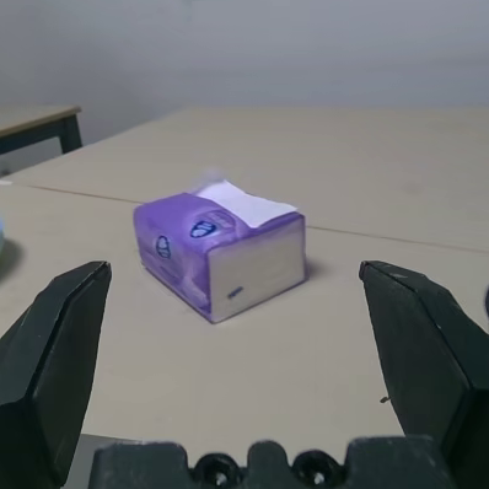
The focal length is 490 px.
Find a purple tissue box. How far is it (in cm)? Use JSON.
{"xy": [222, 264], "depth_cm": 34.6}
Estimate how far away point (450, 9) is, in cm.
109.0
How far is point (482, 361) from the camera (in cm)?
7.9
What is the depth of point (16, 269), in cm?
47.9
